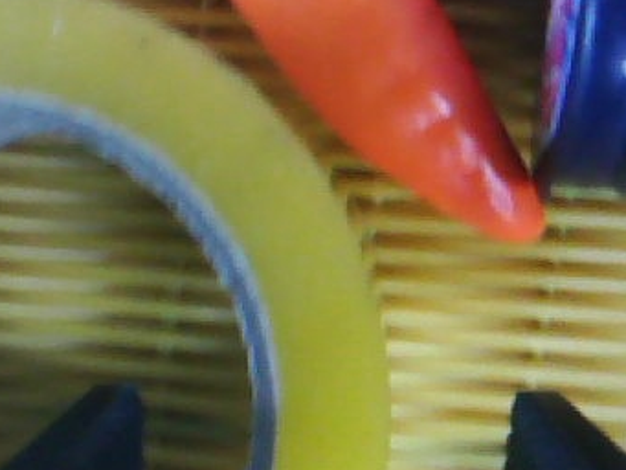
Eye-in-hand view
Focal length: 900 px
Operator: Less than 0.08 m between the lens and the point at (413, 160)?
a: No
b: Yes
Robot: a
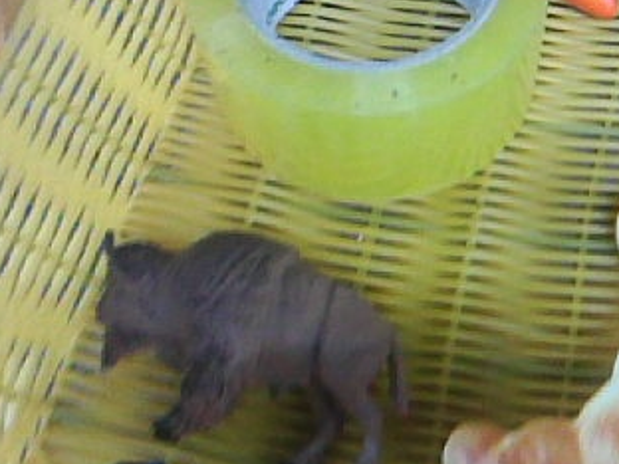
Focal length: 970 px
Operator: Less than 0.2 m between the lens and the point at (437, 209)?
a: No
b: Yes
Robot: a
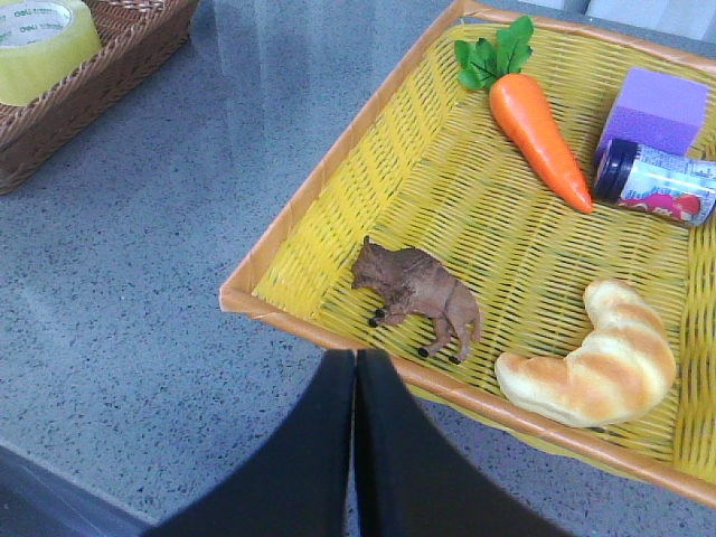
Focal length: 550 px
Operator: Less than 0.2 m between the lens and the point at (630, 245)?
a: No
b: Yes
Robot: a
